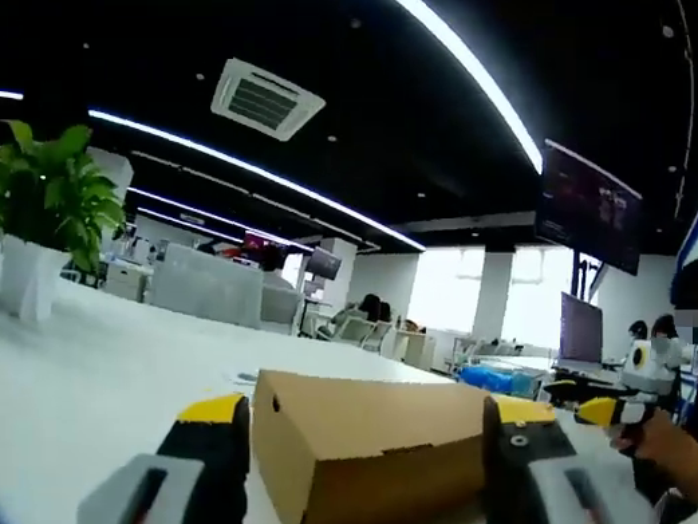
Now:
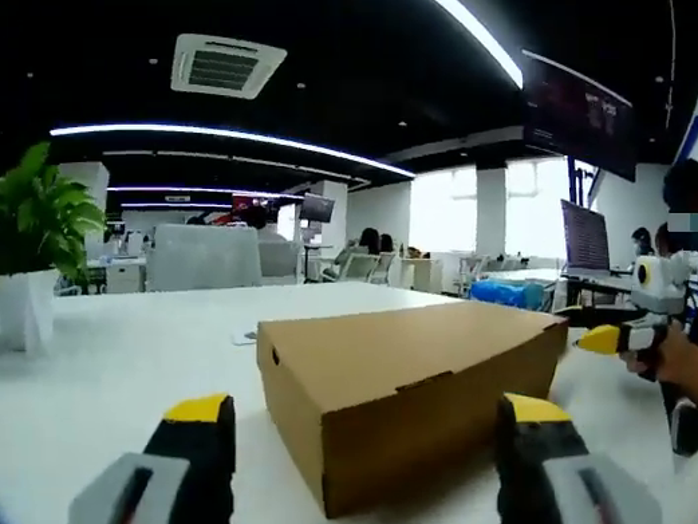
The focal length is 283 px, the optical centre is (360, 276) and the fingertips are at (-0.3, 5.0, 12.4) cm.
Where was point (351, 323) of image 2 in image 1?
[345, 387]
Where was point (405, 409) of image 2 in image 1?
[388, 470]
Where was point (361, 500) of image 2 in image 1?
out of view
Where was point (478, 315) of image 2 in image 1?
[465, 397]
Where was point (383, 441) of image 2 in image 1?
[363, 494]
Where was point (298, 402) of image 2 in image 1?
[291, 447]
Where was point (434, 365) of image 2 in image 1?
[419, 436]
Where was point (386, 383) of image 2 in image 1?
[374, 446]
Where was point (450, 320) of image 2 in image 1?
[437, 399]
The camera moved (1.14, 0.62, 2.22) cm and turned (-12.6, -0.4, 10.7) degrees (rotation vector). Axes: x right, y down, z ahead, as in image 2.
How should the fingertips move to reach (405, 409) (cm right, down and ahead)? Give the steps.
Same point in image 1: (388, 470)
Lens distortion: too large to triangulate
Estimated depth ≈ 13.2 cm
Right of the camera ≈ 2.3 cm
Down from the camera ≈ 6.8 cm
From the fingertips = (right, down, depth) - fingertips = (2.3, 6.8, 13.2) - (-0.3, 5.0, 12.4) = (2.6, 1.8, 0.8) cm
Is that point where the fingertips would close? maybe
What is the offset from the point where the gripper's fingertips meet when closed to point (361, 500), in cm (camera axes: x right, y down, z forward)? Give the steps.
Same point in image 1: out of view, so can't triangulate
Estimated depth ≈ 13.4 cm
Right of the camera ≈ 0.0 cm
Down from the camera ≈ 13.8 cm
From the fingertips = (right, down, depth) - fingertips = (0.0, 13.8, 13.4) - (-0.3, 5.0, 12.4) = (0.3, 8.8, 1.0) cm
Is that point where the fingertips would close? no
